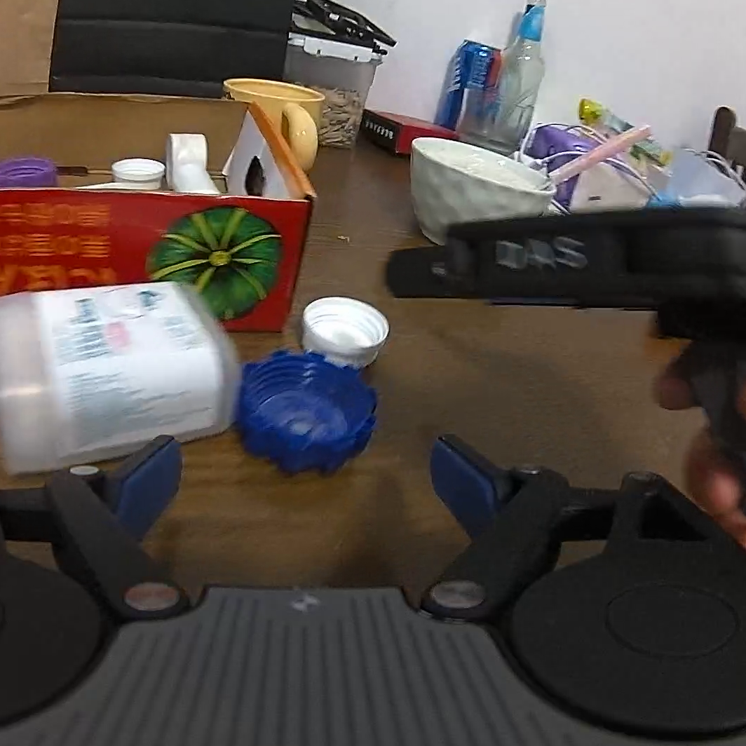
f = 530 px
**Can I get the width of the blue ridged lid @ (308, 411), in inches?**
Approximately 2.0 inches.

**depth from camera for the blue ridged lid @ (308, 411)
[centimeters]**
Approximately 18.8 centimeters.

